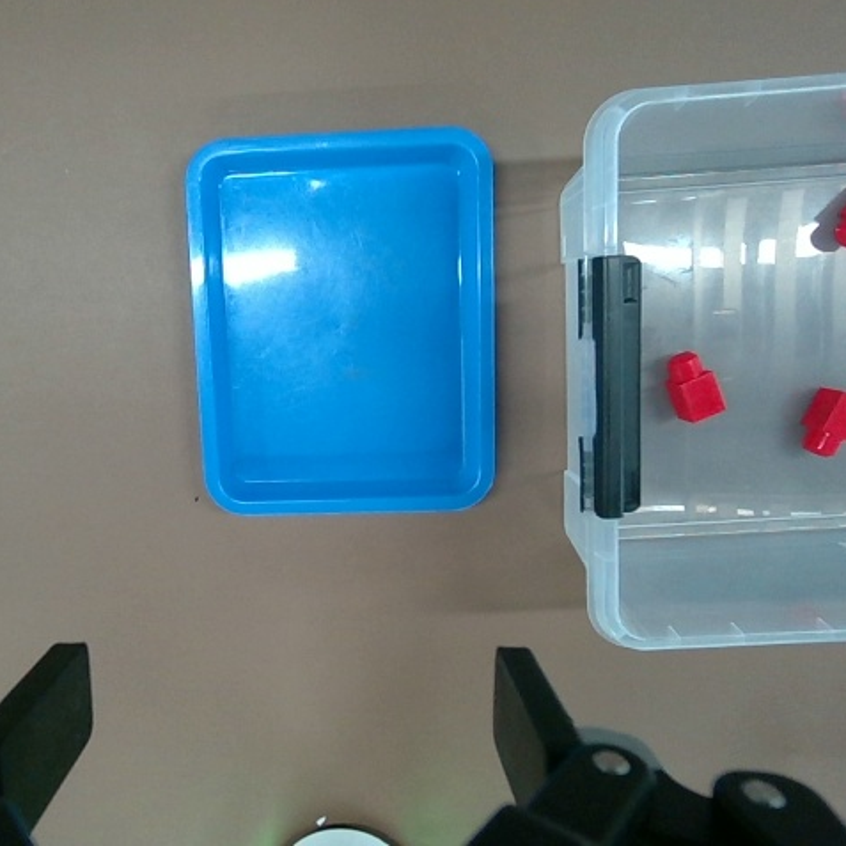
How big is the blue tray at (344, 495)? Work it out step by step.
Real span ≈ 33.3 cm
Edge pixels: (339, 134), (348, 511)
Apparent span = sqrt((348 - 339)^2 + (511 - 134)^2) = 377 px
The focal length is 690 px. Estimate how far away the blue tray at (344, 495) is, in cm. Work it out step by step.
Distance from the camera = focal length * real span / apparent span = 690 * 33.3 / 377 = 60.9 cm
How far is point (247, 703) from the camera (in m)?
0.699
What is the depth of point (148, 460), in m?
0.665
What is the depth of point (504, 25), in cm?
59.2
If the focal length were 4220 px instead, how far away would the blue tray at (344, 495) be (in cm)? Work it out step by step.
Distance from the camera = focal length * real span / apparent span = 4220 * 33.3 / 377 = 372.7 cm
